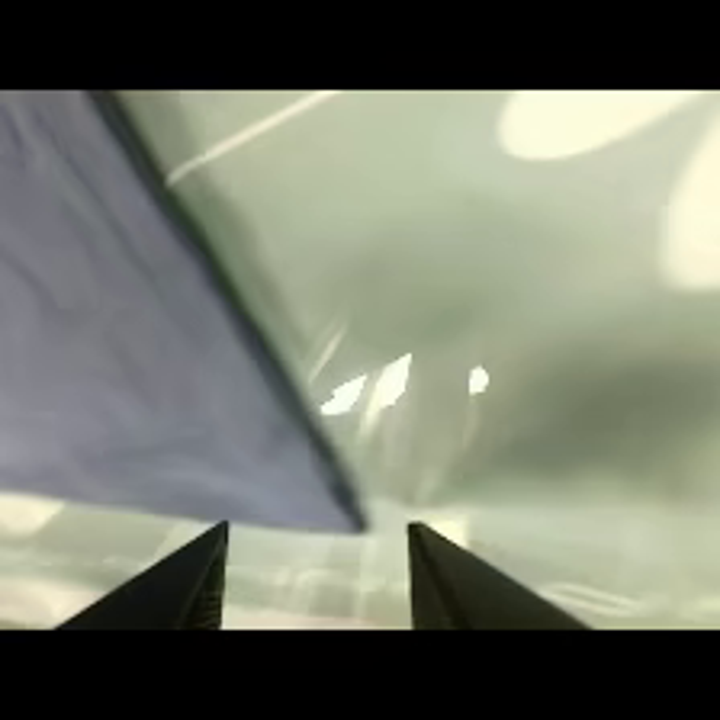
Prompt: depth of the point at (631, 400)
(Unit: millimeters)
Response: About 134 mm.

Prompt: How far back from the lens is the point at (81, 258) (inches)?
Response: About 7.1 in.

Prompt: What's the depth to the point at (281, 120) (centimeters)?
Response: About 12.7 cm.

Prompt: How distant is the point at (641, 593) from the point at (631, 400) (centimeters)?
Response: About 6.1 cm.

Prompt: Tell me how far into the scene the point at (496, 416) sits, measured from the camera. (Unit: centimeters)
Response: About 15.3 cm.

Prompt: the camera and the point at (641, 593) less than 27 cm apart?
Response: Yes.

